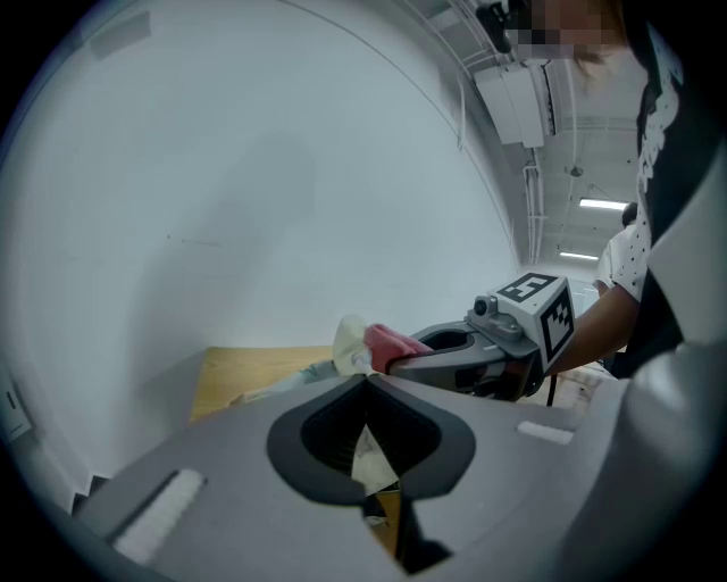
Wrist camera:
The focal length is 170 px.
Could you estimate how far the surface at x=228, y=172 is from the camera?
29.5 centimetres
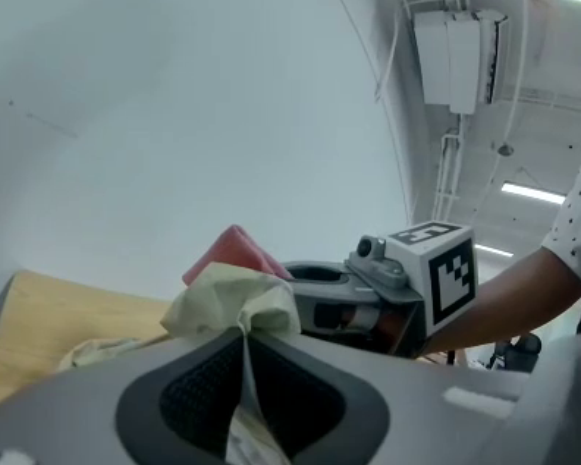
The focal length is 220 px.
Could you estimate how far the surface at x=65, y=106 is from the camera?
20.7 centimetres
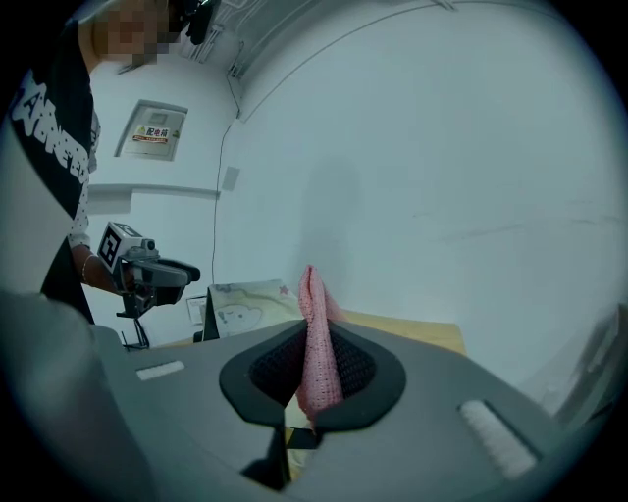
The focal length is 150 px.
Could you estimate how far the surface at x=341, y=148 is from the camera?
47.9 centimetres
